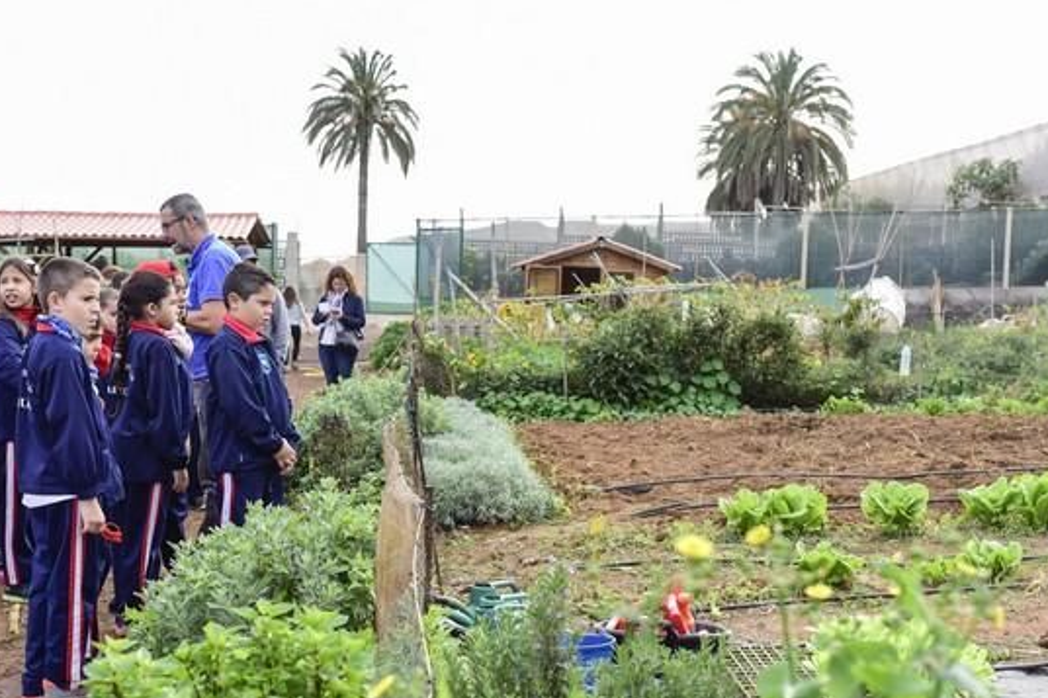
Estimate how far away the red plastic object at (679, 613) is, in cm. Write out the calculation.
Opposite edges: (679, 586), (679, 635)
Physical span ~ 19.1 cm
Apparent span = 635 - 586 = 49 px
Focal length ~ 1200 px
Distance from the camera = focal length * physical span / apparent span = 1200 * 19.1 / 49 = 467.8 cm
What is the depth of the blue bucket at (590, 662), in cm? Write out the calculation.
Opposite edges: (591, 631), (591, 689)
Physical span ~ 21.8 cm
Apparent span = 689 - 631 = 58 px
Distance from the camera = focal length * physical span / apparent span = 1200 * 21.8 / 58 = 451.0 cm
